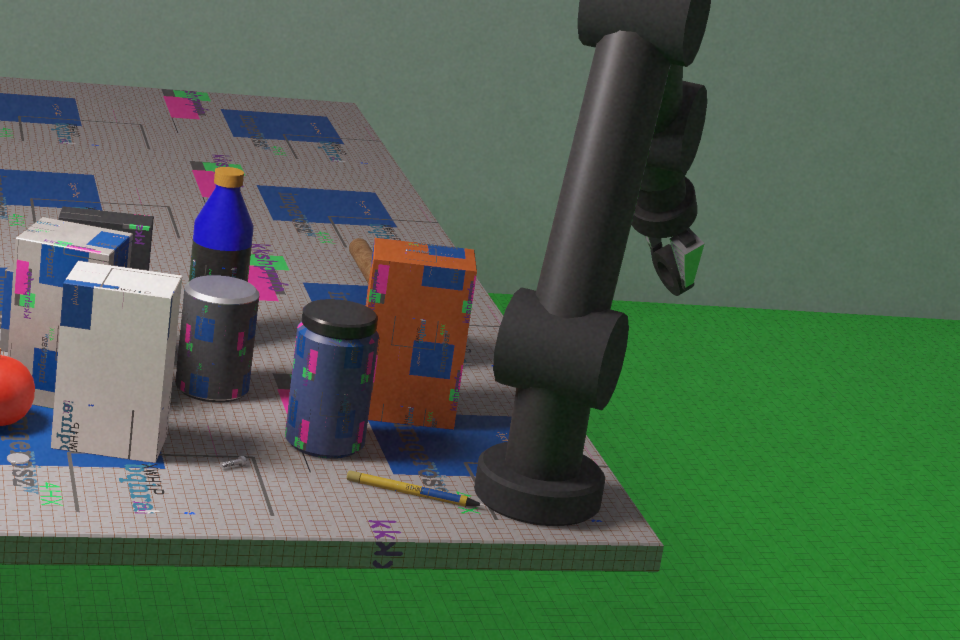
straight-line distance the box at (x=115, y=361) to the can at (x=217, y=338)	0.17 metres.
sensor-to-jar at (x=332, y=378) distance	1.93 metres.
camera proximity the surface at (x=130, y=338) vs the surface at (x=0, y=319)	The surface at (x=130, y=338).
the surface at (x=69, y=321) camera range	1.86 metres.
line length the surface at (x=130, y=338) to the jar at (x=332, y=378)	0.19 metres.
